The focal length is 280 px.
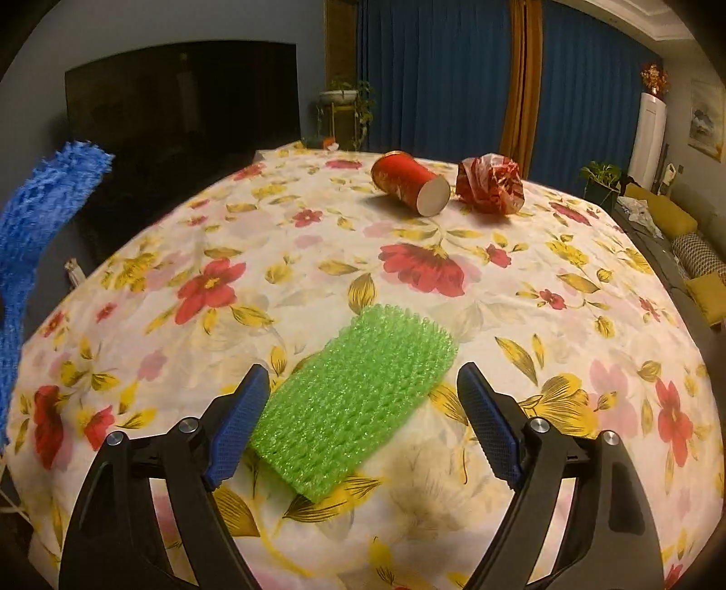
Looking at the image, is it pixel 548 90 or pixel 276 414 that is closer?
pixel 276 414

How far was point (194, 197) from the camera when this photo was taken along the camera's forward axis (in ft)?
1.35

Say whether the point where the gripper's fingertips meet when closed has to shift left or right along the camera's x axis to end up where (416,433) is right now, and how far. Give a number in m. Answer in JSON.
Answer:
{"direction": "right", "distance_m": 0.027}

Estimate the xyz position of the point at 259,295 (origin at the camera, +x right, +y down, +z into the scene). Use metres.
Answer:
(-0.080, -0.001, 0.212)

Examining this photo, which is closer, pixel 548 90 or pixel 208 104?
pixel 208 104

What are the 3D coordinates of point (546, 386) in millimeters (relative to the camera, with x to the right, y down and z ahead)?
(118, 57, 145)

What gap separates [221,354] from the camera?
0.17m

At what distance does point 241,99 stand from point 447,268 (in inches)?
58.22

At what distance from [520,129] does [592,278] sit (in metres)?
2.99

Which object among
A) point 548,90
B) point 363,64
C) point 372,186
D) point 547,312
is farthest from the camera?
point 363,64

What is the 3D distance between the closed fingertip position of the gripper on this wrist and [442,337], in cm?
5.5

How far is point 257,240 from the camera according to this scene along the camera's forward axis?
27.9 cm

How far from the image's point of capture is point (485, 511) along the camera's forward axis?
9.6cm

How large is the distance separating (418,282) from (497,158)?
0.727ft

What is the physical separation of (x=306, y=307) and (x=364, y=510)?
0.14 m

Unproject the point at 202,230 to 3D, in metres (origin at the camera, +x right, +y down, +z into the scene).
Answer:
(-0.200, -0.084, 0.307)

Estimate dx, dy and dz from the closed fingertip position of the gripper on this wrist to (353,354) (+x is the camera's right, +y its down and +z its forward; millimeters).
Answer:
(-6, -6, 20)

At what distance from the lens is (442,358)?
14.9 cm

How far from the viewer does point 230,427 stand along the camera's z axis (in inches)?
2.98

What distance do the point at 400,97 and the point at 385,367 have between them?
3236 mm

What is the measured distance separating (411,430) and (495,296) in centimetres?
13.2

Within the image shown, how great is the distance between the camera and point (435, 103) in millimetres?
2391

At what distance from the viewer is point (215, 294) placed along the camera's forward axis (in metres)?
0.21

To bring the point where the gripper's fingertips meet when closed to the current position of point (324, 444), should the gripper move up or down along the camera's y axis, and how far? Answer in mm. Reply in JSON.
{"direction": "down", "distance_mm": 24}

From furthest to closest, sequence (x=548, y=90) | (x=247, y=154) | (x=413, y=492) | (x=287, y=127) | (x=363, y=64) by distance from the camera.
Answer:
(x=363, y=64)
(x=548, y=90)
(x=287, y=127)
(x=247, y=154)
(x=413, y=492)

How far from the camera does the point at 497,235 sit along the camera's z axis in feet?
0.94

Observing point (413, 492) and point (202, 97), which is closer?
point (413, 492)
